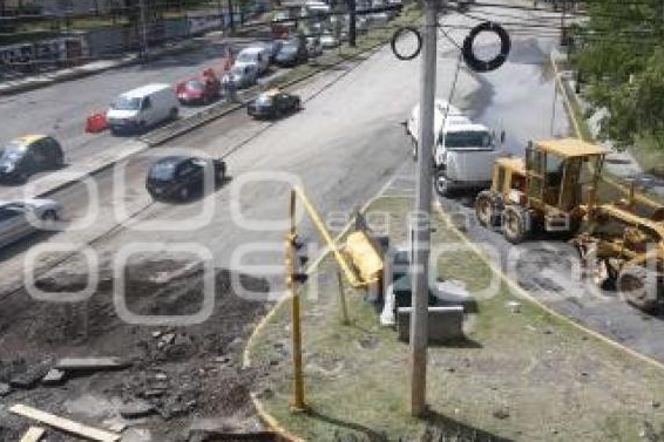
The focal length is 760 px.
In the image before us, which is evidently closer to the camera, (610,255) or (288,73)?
(610,255)

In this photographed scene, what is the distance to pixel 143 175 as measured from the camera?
29.5 metres

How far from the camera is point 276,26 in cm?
6863

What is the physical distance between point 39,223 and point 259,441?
46.5ft

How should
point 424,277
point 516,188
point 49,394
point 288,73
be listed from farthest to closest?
1. point 288,73
2. point 516,188
3. point 49,394
4. point 424,277

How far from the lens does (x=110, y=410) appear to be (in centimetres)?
1311

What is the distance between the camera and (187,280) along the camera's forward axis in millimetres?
18501

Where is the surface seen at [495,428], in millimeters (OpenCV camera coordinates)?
(2587, 3281, 11892)

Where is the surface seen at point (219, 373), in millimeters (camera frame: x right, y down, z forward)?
(-2062, 2814, 14054)

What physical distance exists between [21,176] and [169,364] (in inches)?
696

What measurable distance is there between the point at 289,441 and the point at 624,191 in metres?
16.7

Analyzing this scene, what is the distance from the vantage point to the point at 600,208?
60.9 feet

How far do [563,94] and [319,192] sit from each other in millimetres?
21734

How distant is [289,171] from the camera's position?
95.3 ft

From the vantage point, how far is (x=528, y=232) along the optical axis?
20.1 metres

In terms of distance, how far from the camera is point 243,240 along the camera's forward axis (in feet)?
70.3

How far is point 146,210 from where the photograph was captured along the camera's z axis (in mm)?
25102

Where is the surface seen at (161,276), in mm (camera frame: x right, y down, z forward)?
(-4210, 1365, 18916)

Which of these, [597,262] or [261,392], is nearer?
[261,392]

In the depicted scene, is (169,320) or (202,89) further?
(202,89)

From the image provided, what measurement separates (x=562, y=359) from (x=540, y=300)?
2829mm

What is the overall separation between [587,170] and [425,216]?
17165 mm

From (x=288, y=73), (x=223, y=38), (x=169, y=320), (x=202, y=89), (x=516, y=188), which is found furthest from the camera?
(x=223, y=38)
